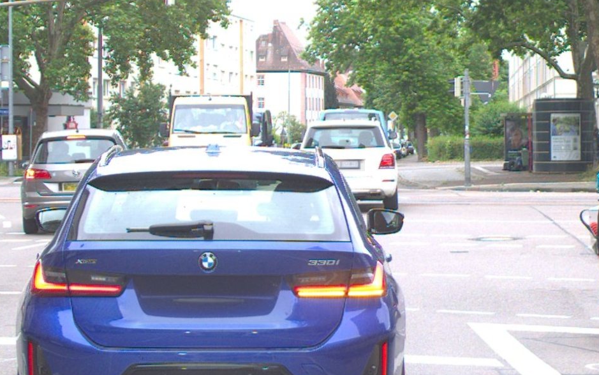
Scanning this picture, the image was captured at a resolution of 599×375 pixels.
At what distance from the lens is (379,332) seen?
9404 millimetres

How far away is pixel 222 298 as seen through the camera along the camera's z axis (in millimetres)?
9398

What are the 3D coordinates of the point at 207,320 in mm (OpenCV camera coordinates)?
(-396, 566, 9417)

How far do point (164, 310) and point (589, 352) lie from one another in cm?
701

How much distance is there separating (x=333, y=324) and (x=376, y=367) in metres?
0.26

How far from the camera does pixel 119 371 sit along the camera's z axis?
365 inches

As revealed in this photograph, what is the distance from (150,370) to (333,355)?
787 mm

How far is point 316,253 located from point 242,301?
1.25 feet

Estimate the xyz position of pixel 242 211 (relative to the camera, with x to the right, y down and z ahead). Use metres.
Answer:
(-0.25, 0.10, 9.36)

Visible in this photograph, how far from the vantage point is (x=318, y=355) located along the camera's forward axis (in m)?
9.35

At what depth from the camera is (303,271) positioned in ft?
30.7

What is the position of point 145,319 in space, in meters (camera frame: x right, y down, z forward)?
(-0.66, 0.56, 9.35)

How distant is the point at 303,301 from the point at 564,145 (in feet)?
233

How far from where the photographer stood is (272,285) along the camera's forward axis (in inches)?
369

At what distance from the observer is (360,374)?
367 inches

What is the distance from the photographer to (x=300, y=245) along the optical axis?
30.9 ft

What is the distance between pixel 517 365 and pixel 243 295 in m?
5.79

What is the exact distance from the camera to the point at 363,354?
367 inches
